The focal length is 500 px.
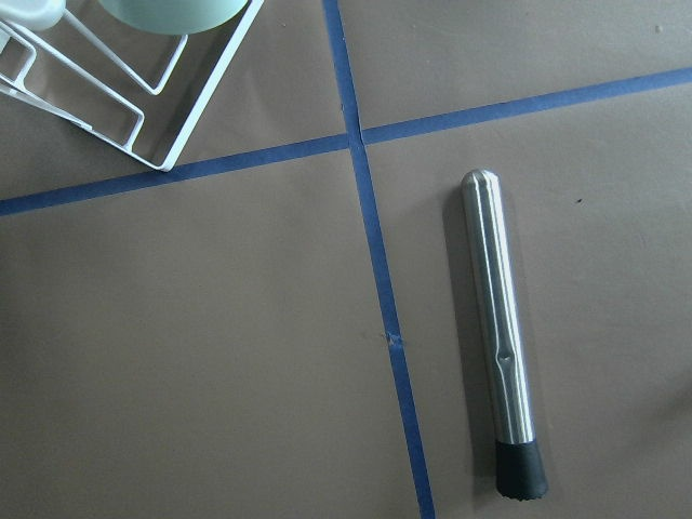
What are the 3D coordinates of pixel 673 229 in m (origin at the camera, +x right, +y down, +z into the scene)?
(0.216, -0.022, 0.332)

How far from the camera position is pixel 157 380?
13.05 inches

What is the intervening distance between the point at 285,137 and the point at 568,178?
18.6 centimetres

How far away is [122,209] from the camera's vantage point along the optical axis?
32.5 centimetres

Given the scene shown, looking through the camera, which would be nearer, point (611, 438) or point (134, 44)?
point (134, 44)

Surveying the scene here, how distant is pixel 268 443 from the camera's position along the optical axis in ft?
1.100

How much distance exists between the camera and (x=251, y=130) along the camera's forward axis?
32.4 cm

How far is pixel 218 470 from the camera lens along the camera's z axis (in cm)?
33.6

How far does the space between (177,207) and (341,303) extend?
0.404ft

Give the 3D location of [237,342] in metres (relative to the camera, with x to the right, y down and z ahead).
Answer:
(-0.072, 0.053, 0.331)

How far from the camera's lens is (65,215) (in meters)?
0.325

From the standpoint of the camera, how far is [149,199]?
325 mm

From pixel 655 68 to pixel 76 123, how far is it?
1.224 feet

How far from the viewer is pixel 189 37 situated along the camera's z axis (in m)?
0.318

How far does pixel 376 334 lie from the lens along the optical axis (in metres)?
0.332

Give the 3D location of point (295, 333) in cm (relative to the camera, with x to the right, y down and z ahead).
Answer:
(-3.3, 4.7, 33.2)

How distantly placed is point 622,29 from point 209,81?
26.8 centimetres

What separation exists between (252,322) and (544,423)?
0.206m

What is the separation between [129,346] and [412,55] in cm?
26.4
